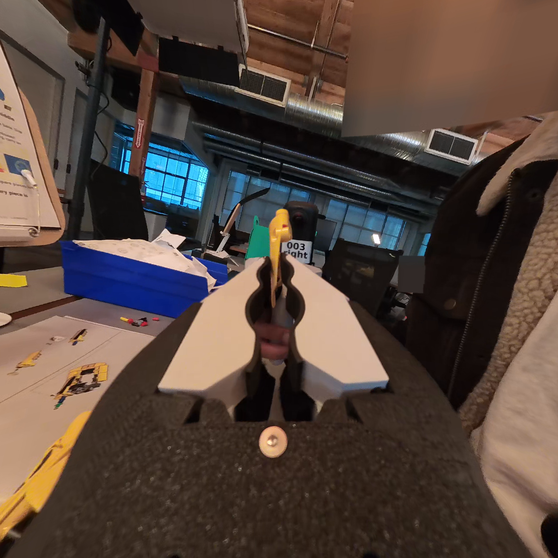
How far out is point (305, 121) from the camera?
3333 millimetres

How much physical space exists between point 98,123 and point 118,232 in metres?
5.08

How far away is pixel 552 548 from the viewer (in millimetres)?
157

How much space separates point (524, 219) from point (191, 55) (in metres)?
0.84

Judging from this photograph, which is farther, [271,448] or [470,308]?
[470,308]

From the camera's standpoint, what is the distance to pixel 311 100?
10.353 ft

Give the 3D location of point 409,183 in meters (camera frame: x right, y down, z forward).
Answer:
(2.787, -2.026, 4.984)

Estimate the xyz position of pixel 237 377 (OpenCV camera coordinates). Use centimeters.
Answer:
(-1.2, 2.8, 6.7)

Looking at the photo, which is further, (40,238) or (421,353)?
(40,238)

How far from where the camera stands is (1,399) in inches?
8.31

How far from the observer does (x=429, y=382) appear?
2.59 inches

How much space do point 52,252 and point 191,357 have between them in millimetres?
3712

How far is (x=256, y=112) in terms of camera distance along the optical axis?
3401 mm

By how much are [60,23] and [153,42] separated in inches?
54.37

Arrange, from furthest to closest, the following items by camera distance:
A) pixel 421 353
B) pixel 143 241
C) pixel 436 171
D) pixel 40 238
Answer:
1. pixel 436 171
2. pixel 143 241
3. pixel 40 238
4. pixel 421 353

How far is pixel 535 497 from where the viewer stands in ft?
0.58

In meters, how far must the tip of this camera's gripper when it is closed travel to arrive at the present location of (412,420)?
0.11

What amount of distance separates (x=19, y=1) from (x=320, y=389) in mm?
5534

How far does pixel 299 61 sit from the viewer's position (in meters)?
3.36

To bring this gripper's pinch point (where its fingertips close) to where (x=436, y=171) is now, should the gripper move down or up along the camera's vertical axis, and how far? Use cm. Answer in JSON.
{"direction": "up", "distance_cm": 208.5}

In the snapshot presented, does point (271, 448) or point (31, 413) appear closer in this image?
point (271, 448)

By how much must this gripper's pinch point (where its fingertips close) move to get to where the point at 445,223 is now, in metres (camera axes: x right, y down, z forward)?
(0.206, -0.054, 0.136)

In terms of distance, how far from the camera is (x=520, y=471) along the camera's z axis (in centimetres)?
18.8

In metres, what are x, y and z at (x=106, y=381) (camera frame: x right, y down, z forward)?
(-0.199, 0.118, 0.271)

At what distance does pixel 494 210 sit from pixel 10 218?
1.817 ft

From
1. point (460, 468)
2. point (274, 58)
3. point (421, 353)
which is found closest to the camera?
point (460, 468)

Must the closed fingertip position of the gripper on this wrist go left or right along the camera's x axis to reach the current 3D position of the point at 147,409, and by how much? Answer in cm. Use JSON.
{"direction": "left", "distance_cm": 3.3}
